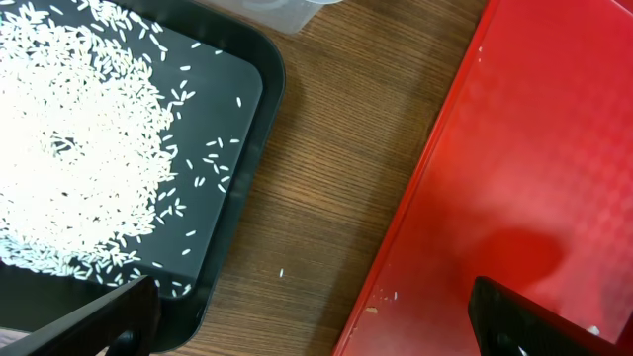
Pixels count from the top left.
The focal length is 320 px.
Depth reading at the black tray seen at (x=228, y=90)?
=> 197 millimetres.
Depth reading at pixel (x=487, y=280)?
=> 89 millimetres.
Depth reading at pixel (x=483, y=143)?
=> 239 millimetres.
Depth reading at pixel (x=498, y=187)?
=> 249 millimetres.
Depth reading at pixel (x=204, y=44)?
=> 189 millimetres.
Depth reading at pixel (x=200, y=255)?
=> 212 millimetres.
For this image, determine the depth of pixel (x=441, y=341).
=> 266 millimetres.
